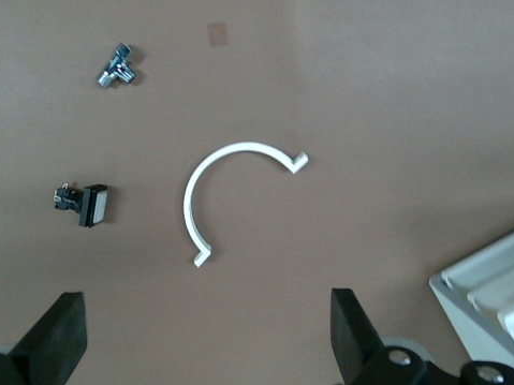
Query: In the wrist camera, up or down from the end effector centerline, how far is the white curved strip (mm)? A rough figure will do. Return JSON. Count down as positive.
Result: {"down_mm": -2}
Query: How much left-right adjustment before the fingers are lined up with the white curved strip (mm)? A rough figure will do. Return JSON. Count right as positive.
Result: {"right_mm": 82}
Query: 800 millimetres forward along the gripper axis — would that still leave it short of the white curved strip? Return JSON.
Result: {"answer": false}
